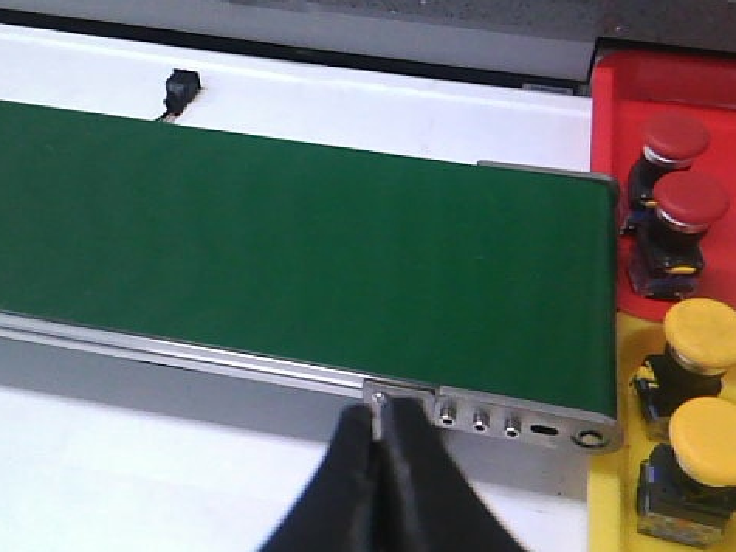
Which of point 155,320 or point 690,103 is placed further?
point 690,103

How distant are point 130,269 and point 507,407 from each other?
7.72 inches

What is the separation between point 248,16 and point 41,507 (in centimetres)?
39.1

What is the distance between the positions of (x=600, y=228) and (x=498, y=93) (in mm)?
218

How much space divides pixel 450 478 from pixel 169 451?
1.090ft

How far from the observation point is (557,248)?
39.1 centimetres

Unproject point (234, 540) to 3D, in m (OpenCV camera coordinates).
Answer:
(-0.062, 0.124, 0.364)

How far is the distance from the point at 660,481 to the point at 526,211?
149mm

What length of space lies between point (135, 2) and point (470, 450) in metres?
0.45

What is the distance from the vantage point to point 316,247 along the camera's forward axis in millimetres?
393

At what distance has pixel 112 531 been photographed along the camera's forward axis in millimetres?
369

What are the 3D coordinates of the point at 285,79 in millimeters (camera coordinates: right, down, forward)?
(-65, -155, 599)

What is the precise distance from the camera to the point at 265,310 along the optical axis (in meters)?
0.37

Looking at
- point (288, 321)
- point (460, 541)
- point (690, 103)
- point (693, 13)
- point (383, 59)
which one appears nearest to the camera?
point (460, 541)

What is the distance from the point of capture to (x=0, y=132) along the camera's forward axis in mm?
453

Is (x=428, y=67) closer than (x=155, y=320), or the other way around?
(x=155, y=320)

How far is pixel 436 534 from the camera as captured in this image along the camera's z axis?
0.08 metres

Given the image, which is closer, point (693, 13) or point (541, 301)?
point (541, 301)

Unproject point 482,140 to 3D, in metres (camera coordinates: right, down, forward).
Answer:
(0.083, -0.098, 0.550)

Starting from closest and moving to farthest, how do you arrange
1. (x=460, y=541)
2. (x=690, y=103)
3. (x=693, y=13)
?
(x=460, y=541)
(x=693, y=13)
(x=690, y=103)

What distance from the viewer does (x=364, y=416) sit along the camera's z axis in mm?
109

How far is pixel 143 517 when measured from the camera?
1.224ft

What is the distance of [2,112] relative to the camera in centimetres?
46.5
